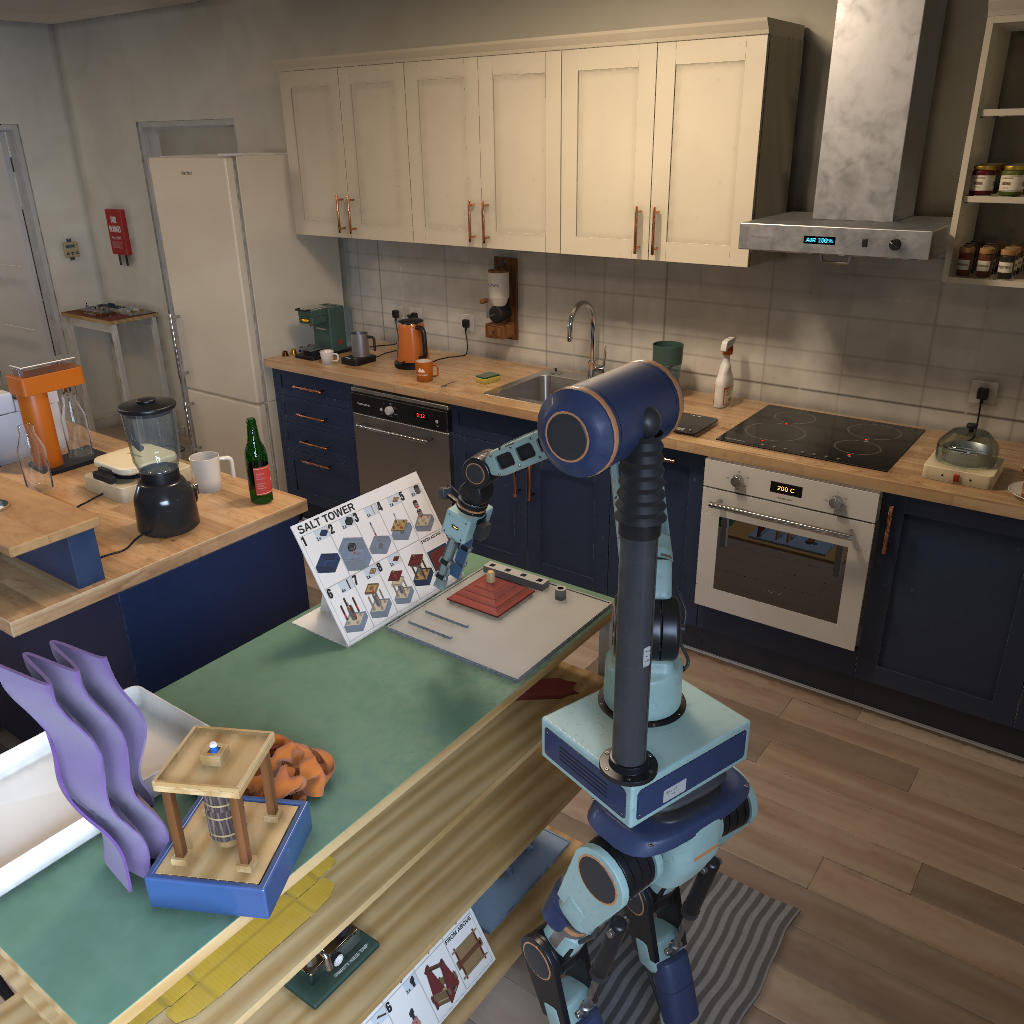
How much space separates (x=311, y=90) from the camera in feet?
13.12

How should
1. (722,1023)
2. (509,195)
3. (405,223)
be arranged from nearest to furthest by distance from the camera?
(722,1023) → (509,195) → (405,223)

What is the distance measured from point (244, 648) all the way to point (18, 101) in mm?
5134

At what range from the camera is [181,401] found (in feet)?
19.86

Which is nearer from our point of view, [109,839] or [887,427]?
[109,839]

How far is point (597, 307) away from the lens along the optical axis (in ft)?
12.67

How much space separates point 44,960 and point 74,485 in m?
1.88

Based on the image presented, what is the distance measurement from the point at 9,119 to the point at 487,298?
364.7 cm

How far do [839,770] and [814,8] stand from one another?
8.408ft

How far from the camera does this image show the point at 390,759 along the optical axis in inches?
64.24

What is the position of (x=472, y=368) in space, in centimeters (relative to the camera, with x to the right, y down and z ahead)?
(-18.6, -67.7, 412.8)

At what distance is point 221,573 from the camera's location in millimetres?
2478

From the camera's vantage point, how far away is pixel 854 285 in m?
3.20

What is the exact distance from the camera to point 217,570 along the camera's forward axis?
2.46 m

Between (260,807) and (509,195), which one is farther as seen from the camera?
(509,195)

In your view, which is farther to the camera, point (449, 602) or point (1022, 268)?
point (1022, 268)

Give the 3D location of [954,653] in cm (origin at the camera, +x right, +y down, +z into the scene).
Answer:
(144.0, 46.1, 284.6)

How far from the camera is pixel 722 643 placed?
3438 millimetres

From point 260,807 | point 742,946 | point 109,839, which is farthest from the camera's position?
point 742,946

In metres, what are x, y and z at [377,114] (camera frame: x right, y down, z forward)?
(-0.588, -1.737, 3.821)

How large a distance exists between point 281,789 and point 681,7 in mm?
3090

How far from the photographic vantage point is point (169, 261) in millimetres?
4469

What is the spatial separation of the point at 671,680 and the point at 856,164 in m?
2.15
